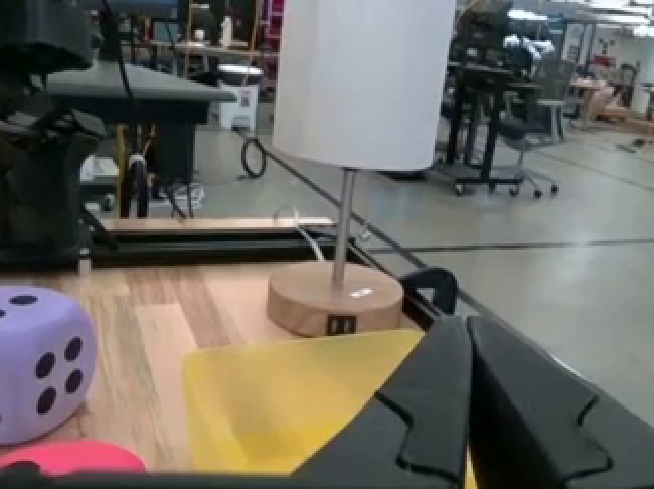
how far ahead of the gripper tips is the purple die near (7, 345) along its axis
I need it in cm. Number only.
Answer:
25.4
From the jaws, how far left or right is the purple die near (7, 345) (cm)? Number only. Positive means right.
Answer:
-25.6
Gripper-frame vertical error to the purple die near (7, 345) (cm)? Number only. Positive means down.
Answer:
15.2
